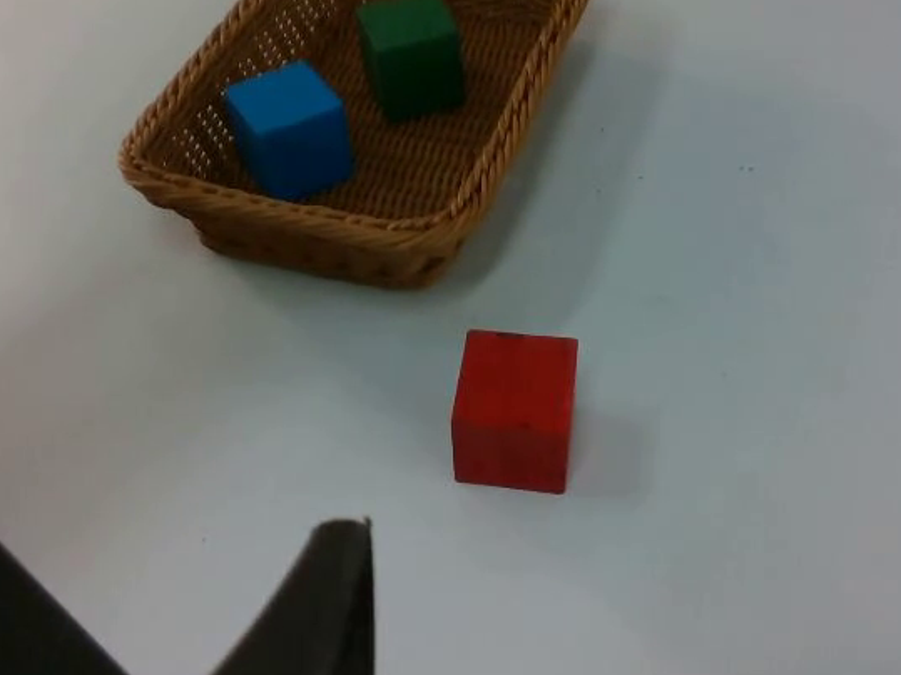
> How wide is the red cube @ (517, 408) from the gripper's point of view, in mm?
49 millimetres
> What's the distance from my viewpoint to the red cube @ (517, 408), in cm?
42.1 centimetres
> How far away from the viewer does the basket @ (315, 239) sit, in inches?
19.8 inches
